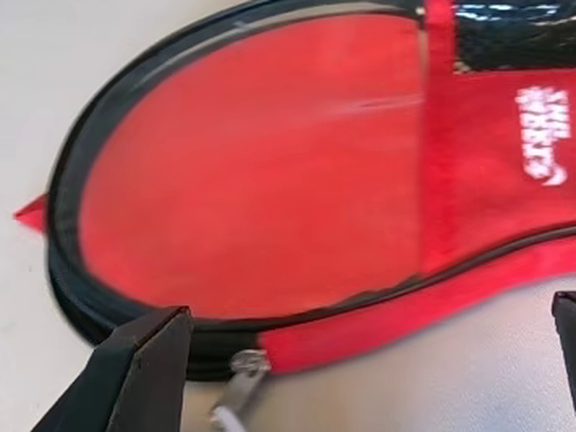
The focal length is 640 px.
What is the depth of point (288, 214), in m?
0.23
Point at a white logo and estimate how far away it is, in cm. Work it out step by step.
Pixel: (541, 104)
Edges: (522, 137), (570, 134)
Size in the image = √((570 - 522)² + (137 - 134)²) = 48 px
Physical size ≈ 1.5 cm
Distance from the camera = focal length × physical size / size in the image = 640 × 1.5 / 48 = 20.0 cm
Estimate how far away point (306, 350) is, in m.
0.20
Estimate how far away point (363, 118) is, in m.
0.24
